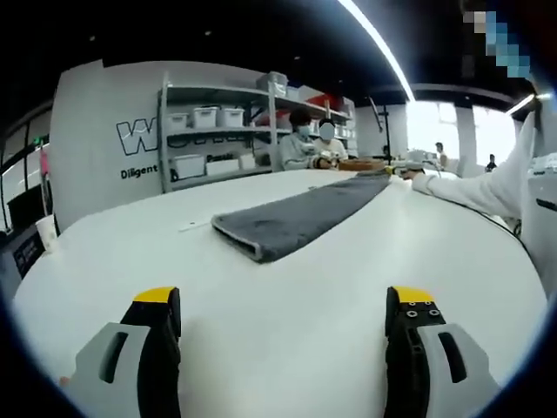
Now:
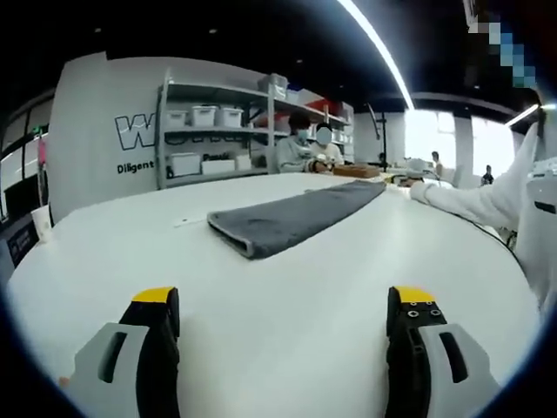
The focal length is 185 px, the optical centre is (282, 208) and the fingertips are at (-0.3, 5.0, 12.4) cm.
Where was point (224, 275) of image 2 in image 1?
[233, 280]
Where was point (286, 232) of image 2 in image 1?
[294, 233]
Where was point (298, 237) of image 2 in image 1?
[306, 237]
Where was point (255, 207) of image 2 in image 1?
[259, 208]
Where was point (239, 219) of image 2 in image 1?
[244, 221]
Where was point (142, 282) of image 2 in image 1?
[144, 286]
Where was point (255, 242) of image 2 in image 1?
[264, 245]
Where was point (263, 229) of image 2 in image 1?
[270, 231]
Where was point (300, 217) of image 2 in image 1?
[306, 216]
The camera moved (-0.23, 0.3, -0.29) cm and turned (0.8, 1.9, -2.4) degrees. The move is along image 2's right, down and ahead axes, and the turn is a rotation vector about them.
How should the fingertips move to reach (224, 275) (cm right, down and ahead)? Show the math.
Same point in image 1: (233, 280)
Lens distortion: small
With the camera's turn undone = (233, 280) rotated by (-0.8, -1.9, 2.4) degrees = (223, 281)
Disparity in y = 281 - 275 = 6 px, too small to triangulate
Depth by eye ~ 17.2 cm
Right of the camera ~ -5.8 cm
Down from the camera ~ 6.8 cm
Offset = (right, down, depth) - fingertips = (-5.8, 6.8, 17.2) - (-0.3, 5.0, 12.4) = (-5.5, 1.8, 4.8) cm
Between the fingers? no
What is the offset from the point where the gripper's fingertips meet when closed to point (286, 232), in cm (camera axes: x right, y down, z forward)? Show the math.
Same point in image 1: (294, 233)
Lens distortion: small
With the camera's turn undone = (294, 233) rotated by (-0.8, -1.9, 2.4) degrees = (287, 236)
Disparity in y = 236 - 232 = 4 px, too small to triangulate
Depth by eye ~ 25.5 cm
Right of the camera ~ 0.7 cm
Down from the camera ~ 3.4 cm
Offset = (right, down, depth) - fingertips = (0.7, 3.4, 25.5) - (-0.3, 5.0, 12.4) = (1.0, -1.6, 13.1) cm
Between the fingers? no
